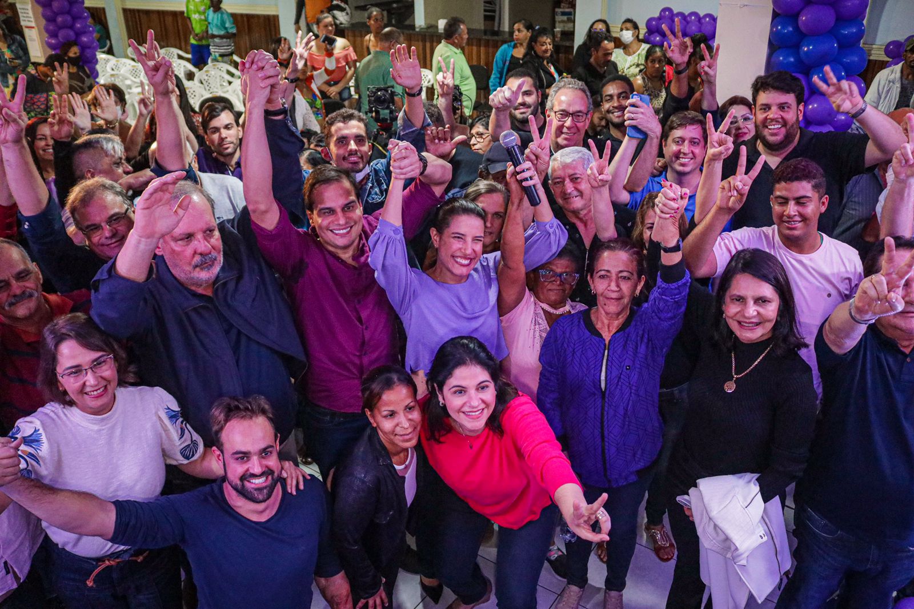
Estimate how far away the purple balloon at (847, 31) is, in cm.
405.9
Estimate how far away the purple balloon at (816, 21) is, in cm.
406.2
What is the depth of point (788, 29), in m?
4.301
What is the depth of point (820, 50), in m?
4.090
